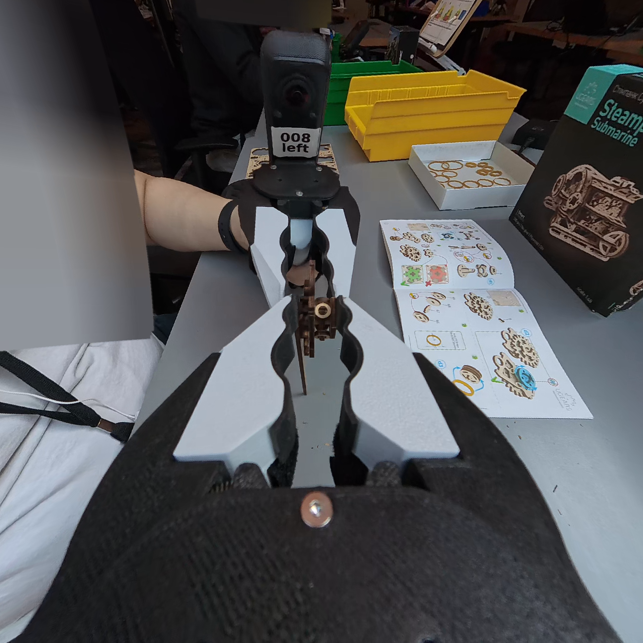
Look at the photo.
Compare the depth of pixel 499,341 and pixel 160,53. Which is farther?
pixel 160,53
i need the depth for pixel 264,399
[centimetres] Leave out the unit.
7.7
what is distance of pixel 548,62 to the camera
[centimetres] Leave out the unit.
226.9
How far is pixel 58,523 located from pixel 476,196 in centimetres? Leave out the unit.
61.6
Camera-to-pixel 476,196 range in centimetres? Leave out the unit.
41.8
